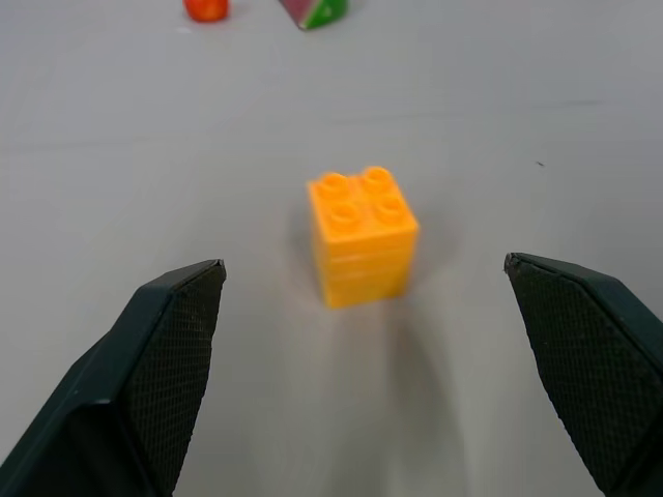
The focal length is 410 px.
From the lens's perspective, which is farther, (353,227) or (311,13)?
(311,13)

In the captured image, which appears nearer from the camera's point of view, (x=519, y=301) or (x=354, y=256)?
(x=519, y=301)

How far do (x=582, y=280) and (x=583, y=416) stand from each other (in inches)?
0.95

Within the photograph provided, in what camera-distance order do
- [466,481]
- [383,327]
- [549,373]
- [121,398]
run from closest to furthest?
[121,398] < [549,373] < [466,481] < [383,327]

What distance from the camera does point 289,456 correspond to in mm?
122

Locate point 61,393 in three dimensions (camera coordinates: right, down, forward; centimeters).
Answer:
(-3.8, 2.0, 5.7)

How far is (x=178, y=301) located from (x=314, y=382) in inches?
3.19

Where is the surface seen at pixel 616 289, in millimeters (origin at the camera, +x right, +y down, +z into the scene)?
(50, 7, 71)

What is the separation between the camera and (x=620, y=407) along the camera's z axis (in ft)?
0.21

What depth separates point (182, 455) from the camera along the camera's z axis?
0.07 m

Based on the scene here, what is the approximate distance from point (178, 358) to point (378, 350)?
9.4cm

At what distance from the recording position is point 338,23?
1.047 ft

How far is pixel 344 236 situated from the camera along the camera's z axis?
134mm

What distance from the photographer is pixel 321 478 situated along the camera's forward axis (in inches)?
4.68

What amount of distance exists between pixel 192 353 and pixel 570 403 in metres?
0.07

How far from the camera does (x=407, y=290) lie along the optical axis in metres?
0.17

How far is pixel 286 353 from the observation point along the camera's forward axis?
149mm

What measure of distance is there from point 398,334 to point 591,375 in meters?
0.09

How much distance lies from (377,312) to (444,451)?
0.186 feet

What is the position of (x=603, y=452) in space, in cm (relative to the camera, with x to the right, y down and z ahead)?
(4.5, 3.4, 6.6)

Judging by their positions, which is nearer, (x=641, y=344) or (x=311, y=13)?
(x=641, y=344)

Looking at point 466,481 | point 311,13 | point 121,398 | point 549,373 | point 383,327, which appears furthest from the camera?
point 311,13

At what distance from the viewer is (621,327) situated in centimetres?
6.4
